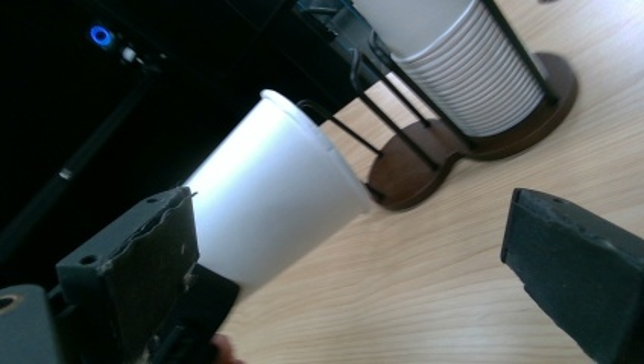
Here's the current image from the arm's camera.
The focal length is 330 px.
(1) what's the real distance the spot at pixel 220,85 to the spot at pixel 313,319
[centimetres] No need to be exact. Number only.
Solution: 128
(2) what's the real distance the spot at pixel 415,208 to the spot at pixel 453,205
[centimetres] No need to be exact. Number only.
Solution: 4
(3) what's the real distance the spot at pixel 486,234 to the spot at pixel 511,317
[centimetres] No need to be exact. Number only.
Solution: 6
